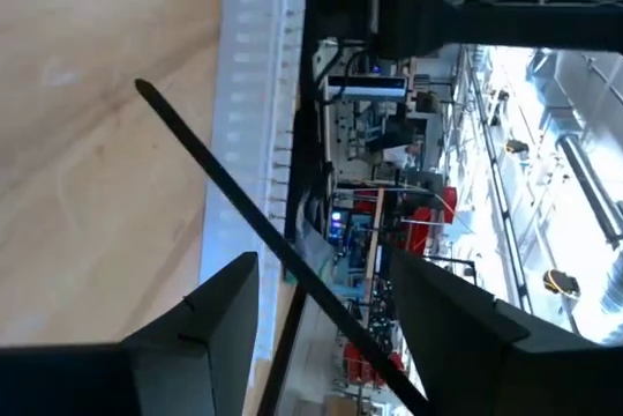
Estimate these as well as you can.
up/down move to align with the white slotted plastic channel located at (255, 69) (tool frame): Up 5.4 centimetres
